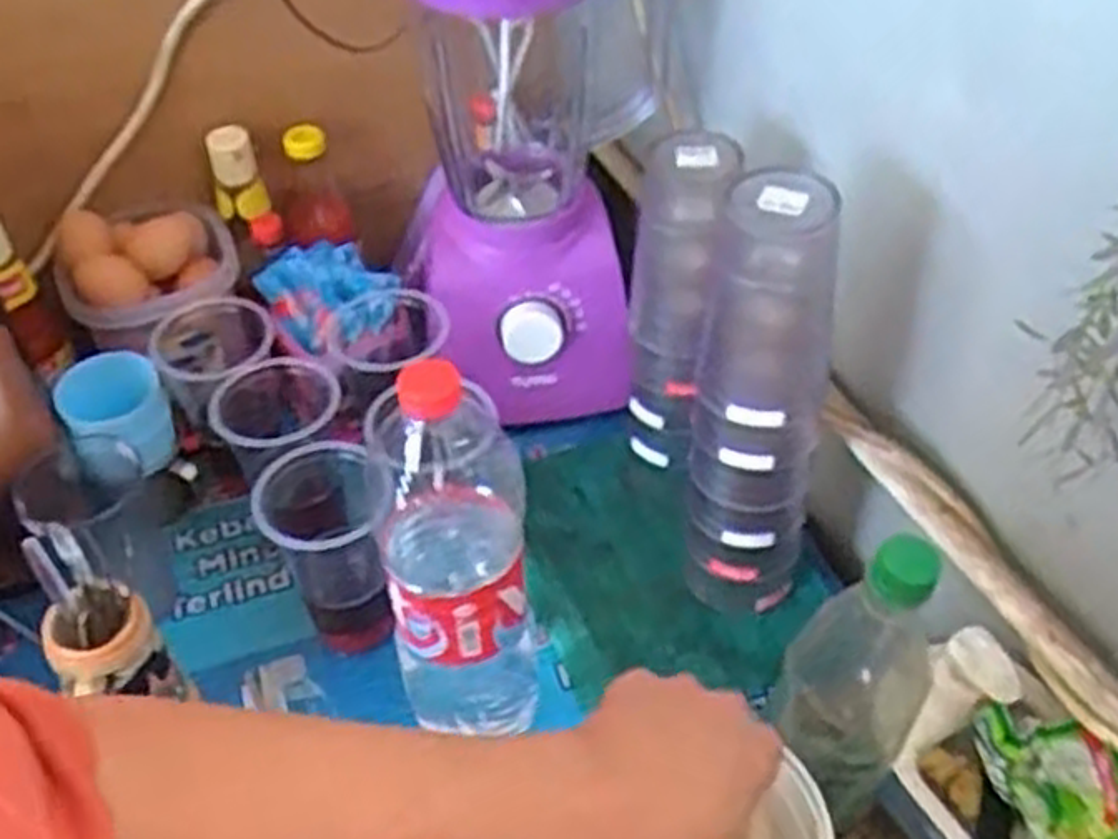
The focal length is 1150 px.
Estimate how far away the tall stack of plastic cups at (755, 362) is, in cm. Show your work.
Opposite edges: (794, 169), (732, 612)
Physical size ~ 29.1 cm
Size in pixels = sqrt((794 - 732)**2 + (612 - 169)**2) = 447 px
Distance from the camera = focal length * physical size / size in pixels = 1150 * 29.1 / 447 = 74.9 cm
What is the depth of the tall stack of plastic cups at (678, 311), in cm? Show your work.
Opposite edges: (707, 130), (642, 461)
Physical size ~ 24.6 cm
Size in pixels = sqrt((707 - 642)**2 + (461 - 130)**2) = 337 px
Distance from the camera = focal length * physical size / size in pixels = 1150 * 24.6 / 337 = 83.9 cm
